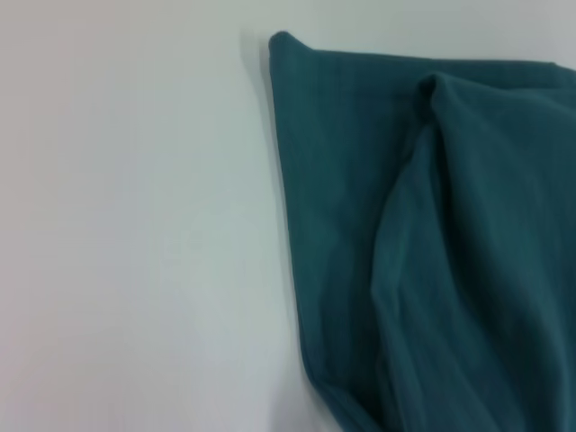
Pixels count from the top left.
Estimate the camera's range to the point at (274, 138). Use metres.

0.248 m

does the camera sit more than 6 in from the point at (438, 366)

Yes

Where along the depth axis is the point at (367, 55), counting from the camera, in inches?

10.8 in

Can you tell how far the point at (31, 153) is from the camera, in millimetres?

214 mm

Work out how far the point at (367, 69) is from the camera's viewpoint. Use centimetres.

27.0 cm

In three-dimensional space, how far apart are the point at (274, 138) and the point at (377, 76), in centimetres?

6.4 cm

